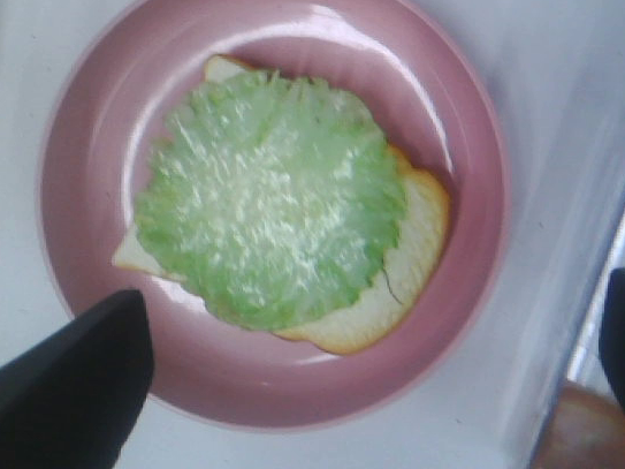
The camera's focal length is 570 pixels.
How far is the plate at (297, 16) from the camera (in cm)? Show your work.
Actual span ~ 20.3 cm
Edge pixels: (112, 23), (441, 357)
Apparent span = sqrt((441 - 112)**2 + (357 - 23)**2) = 469 px
Depth = focal length * actual span / apparent span = 570 * 20.3 / 469 = 24.7 cm
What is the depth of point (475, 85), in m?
0.237
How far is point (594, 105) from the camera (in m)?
0.265
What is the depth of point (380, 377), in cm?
26.0
